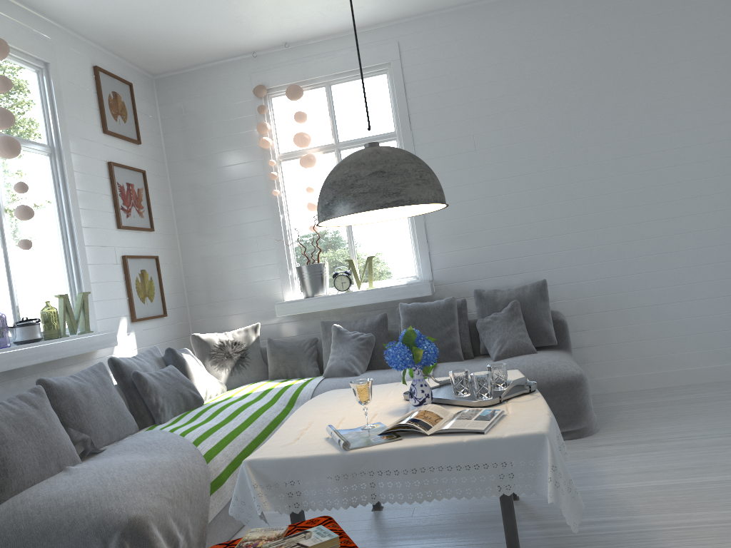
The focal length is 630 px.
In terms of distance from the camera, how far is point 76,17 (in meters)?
4.95

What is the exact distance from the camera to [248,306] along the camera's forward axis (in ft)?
20.8

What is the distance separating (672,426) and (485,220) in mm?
2383

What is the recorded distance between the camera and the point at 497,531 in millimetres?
3094

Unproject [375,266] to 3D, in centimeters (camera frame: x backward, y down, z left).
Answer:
(-614, -18, -9)

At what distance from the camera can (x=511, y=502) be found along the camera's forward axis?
2.18m

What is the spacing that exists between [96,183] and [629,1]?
484 centimetres

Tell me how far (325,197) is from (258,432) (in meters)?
2.07

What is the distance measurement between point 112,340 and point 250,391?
1136 mm

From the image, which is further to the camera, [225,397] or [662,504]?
[225,397]

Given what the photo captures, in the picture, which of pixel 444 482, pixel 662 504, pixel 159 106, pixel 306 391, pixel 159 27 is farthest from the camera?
pixel 159 106

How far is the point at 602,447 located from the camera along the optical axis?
164 inches

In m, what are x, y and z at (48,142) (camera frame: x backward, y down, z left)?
(-4.81, -1.09, 2.41)

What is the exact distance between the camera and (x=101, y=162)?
5339mm

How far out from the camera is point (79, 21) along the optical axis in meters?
5.03

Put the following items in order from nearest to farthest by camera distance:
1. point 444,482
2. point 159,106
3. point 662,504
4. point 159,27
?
point 444,482 → point 662,504 → point 159,27 → point 159,106

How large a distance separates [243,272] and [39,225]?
2107mm

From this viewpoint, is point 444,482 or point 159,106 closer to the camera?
point 444,482

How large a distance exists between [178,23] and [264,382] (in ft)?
10.3

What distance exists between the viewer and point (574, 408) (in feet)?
14.5

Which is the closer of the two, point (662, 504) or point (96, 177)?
point (662, 504)

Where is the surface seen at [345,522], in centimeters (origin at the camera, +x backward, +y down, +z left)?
(-351, 131, 11)

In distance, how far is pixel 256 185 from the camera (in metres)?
6.27
